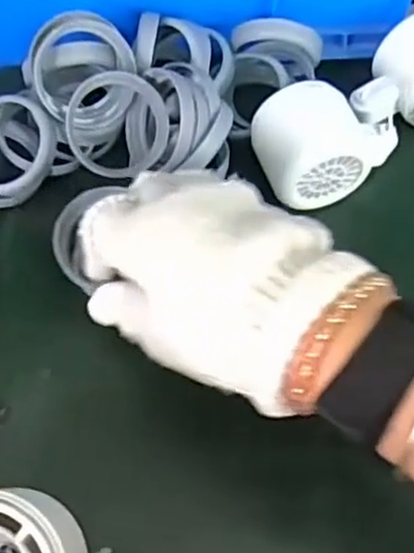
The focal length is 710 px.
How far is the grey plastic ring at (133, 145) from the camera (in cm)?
41.7
